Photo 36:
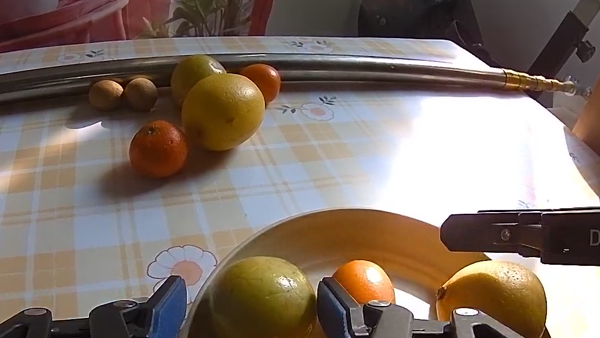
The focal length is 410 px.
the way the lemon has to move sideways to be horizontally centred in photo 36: left.
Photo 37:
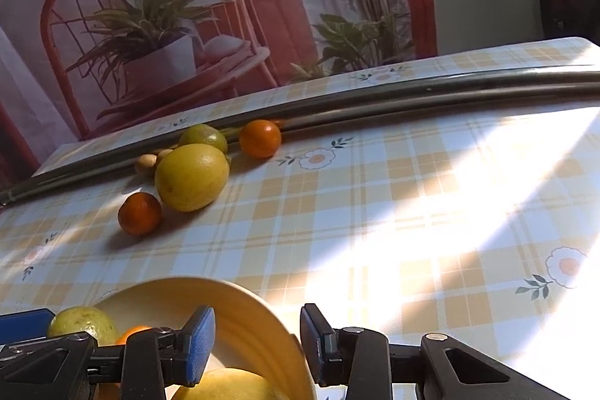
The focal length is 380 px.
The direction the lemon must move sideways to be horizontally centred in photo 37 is right.
